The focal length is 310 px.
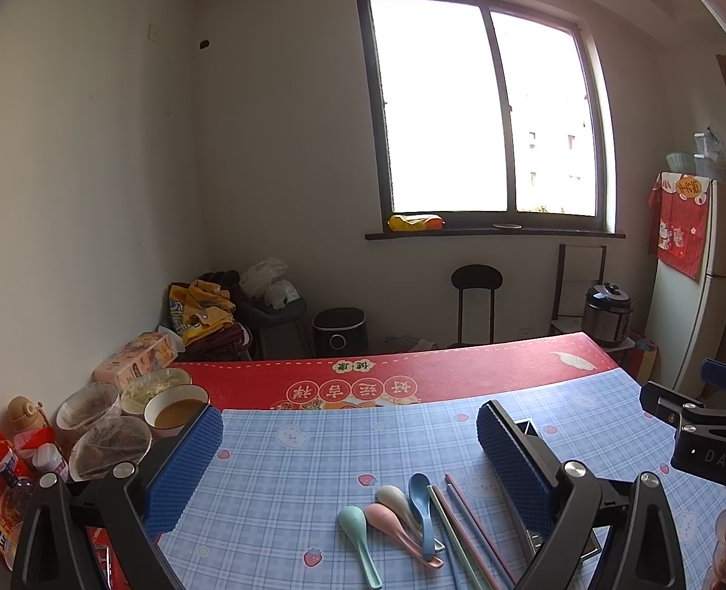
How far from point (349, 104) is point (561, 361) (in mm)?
1288

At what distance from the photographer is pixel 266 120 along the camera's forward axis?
1231mm

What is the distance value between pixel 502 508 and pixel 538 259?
1.391 metres

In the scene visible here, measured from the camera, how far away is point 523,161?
1.430 m

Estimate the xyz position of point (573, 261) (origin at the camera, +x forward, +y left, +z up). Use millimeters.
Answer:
(1439, -1152, 200)

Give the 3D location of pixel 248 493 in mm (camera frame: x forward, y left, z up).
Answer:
(400, 179, -312)

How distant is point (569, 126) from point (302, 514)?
209.5 cm

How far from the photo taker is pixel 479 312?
1481mm

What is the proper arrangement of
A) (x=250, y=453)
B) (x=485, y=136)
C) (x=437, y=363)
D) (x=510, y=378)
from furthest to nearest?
(x=485, y=136) → (x=437, y=363) → (x=510, y=378) → (x=250, y=453)

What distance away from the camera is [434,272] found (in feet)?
4.754

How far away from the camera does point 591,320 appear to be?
1235 mm

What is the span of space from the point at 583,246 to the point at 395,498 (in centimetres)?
166.5

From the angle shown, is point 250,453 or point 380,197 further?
point 380,197

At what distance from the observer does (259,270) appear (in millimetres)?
1234

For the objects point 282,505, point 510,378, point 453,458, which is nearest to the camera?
point 282,505

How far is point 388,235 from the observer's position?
1385 mm

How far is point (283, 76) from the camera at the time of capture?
3.821 ft

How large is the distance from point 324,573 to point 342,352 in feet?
3.391

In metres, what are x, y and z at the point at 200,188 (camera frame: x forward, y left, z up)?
(1.305, 0.767, 0.522)

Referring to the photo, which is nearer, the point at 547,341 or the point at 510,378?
the point at 510,378

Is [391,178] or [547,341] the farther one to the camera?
[391,178]

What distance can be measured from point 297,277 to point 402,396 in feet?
3.123

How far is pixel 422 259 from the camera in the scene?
1.433m
